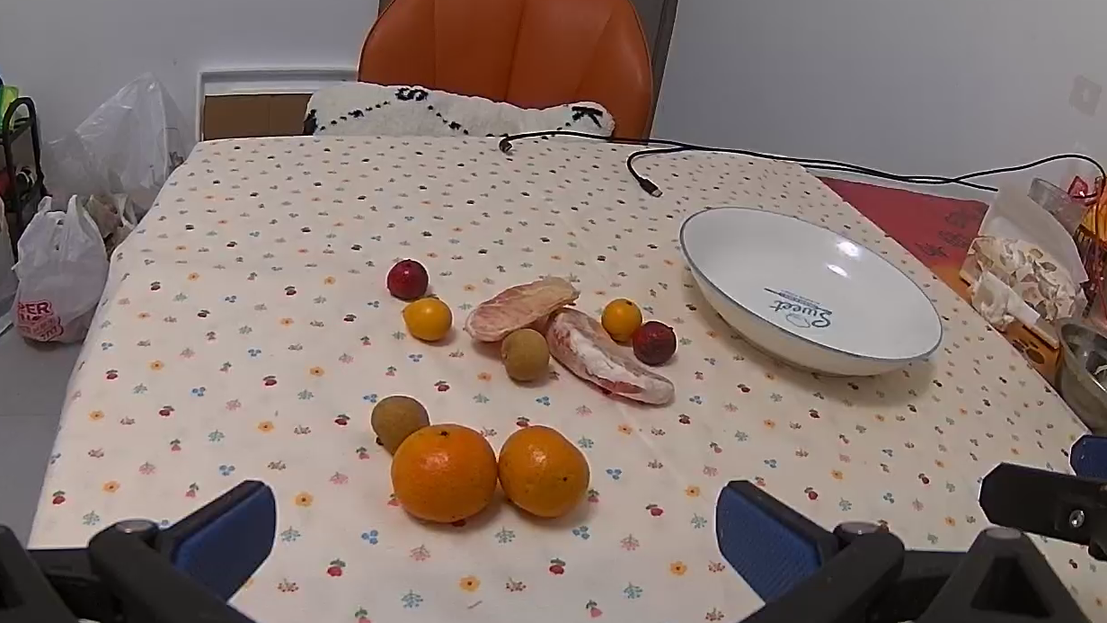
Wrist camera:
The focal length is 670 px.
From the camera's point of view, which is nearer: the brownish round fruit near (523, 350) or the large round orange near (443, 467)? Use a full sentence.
Of the brownish round fruit near (523, 350) and the large round orange near (443, 467), the lower depth value goes to the large round orange.

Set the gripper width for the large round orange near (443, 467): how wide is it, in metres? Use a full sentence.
Width-wise, the large round orange near (443, 467) comes in at 0.043 meters.

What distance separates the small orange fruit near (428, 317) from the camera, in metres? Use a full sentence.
Measured from the camera, the small orange fruit near (428, 317) is 0.378 meters away.

